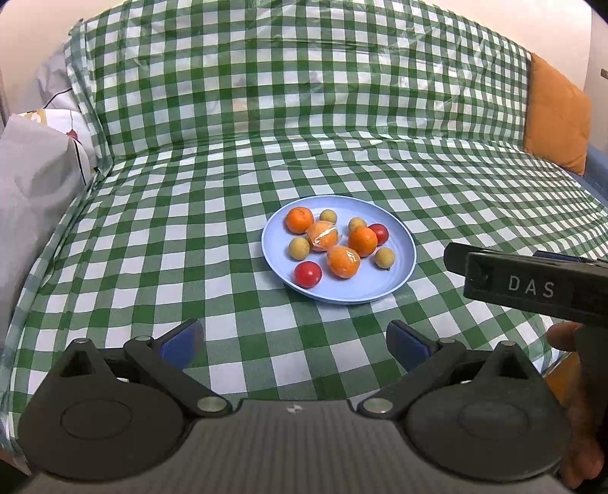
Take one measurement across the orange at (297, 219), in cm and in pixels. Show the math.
Real size ≈ 4.0 cm
Edge pixels: (289, 230), (308, 208)
Size in the image = √((308 − 289)² + (230 − 208)²) = 29 px
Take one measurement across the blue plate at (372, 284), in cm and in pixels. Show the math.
Real size ≈ 19.8 cm
Edge pixels: (262, 231), (414, 268)
Size in the image = √((414 − 262)² + (268 − 231)²) = 156 px
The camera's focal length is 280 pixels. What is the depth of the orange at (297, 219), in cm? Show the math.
Depth = focal length × real size / size in the image = 280 × 4.0 / 29 = 38.6 cm
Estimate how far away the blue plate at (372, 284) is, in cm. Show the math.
Depth = focal length × real size / size in the image = 280 × 19.8 / 156 = 35.5 cm
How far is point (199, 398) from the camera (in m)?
0.060
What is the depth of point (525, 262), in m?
0.087
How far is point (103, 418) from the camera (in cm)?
4.5
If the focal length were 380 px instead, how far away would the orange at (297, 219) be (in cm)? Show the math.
Depth = focal length × real size / size in the image = 380 × 4.0 / 29 = 52.4 cm
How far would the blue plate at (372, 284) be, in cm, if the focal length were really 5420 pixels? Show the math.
Depth = focal length × real size / size in the image = 5420 × 19.8 / 156 = 687.9 cm
